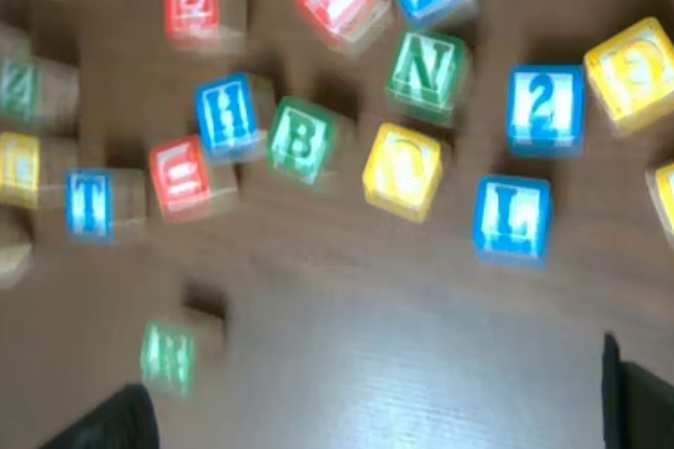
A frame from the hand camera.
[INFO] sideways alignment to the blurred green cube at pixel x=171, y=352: 104 mm to the left
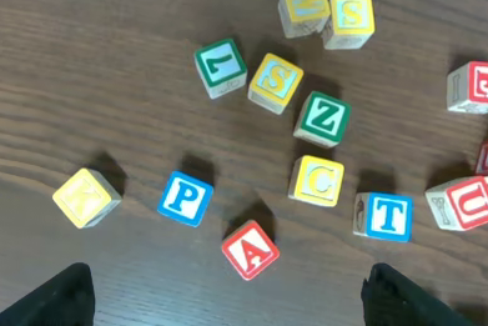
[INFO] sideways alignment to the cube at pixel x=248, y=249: 16 mm to the right
